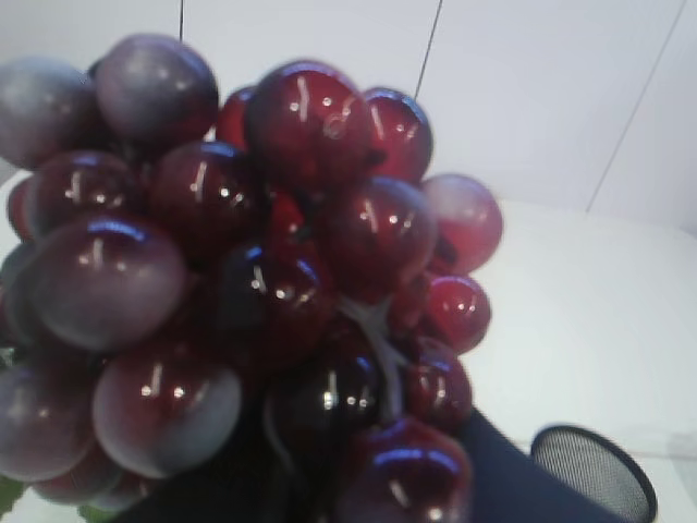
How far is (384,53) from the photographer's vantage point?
87.9 cm

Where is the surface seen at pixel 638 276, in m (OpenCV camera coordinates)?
(0.463, 0.051, 0.863)

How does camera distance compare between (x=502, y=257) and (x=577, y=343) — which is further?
(x=502, y=257)

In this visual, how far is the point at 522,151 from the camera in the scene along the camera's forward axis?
97.7 cm

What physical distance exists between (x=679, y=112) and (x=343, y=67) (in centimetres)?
59.8

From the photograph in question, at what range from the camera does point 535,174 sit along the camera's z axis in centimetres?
100.3

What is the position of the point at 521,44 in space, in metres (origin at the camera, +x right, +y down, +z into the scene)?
(0.282, -0.327, 0.882)

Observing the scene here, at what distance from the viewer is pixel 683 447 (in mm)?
543

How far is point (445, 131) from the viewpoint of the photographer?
947 mm

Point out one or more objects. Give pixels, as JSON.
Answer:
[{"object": "grape", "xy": [272, 272]}]

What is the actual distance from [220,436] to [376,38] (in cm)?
86.8

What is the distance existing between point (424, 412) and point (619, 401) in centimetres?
59.1

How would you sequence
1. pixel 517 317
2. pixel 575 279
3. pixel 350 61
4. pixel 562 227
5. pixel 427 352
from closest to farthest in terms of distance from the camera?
1. pixel 427 352
2. pixel 517 317
3. pixel 575 279
4. pixel 350 61
5. pixel 562 227

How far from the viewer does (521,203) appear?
3.391ft

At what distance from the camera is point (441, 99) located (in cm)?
91.7

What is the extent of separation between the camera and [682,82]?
0.927 m

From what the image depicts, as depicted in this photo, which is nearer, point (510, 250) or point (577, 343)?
point (577, 343)
